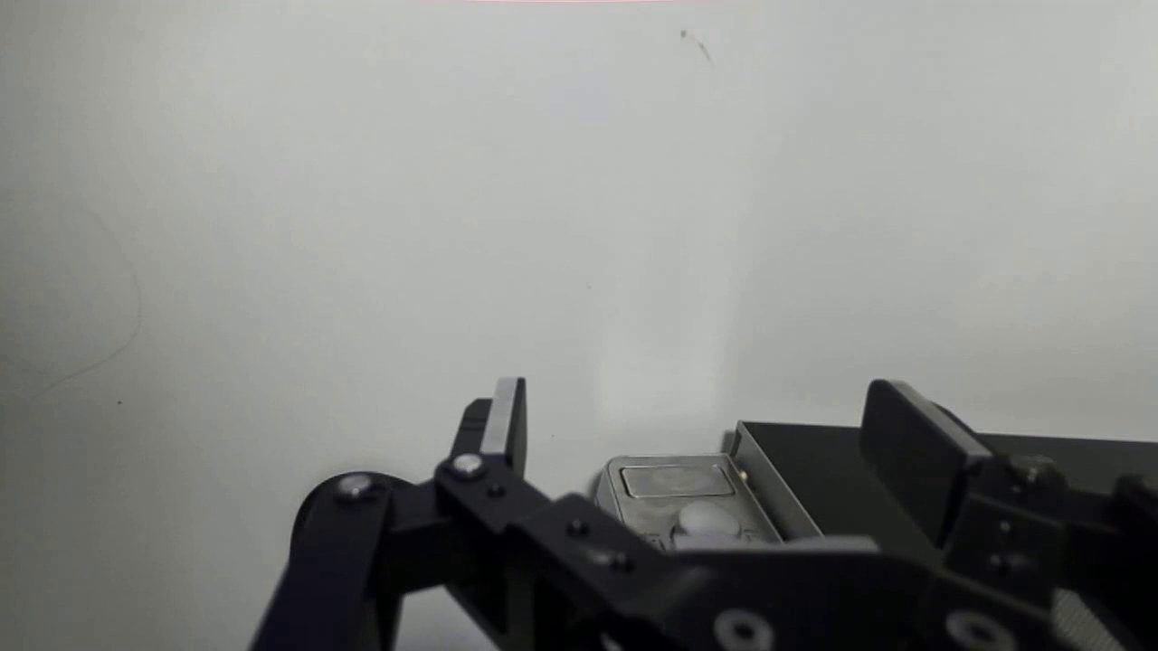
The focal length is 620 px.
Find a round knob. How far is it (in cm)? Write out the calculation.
Location: (701, 518)
Opposite edges: (677, 518), (737, 519)
Size in the image = √((737 - 677)² + (519 - 518)²) = 60 px
True size ≈ 2.9 cm
Depth = focal length × true size / size in the image = 620 × 2.9 / 60 = 30.0 cm
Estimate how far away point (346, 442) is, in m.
0.352
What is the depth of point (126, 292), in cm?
30.6
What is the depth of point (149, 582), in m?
0.370
